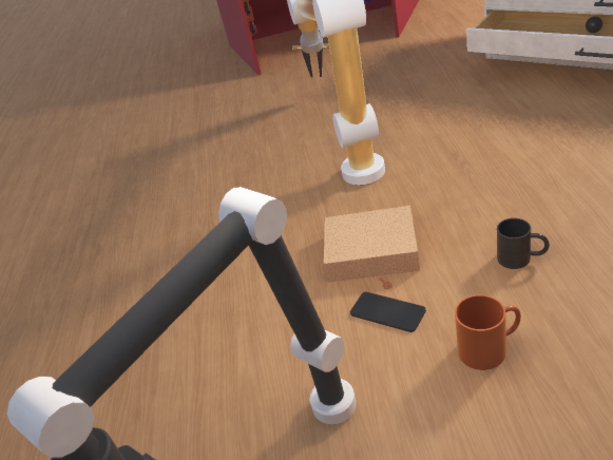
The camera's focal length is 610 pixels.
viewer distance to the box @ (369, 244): 4.5 feet
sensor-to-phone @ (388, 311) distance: 4.1 feet
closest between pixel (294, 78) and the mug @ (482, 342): the mug @ (482, 342)
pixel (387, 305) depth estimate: 4.2 feet
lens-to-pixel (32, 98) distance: 8.8 feet
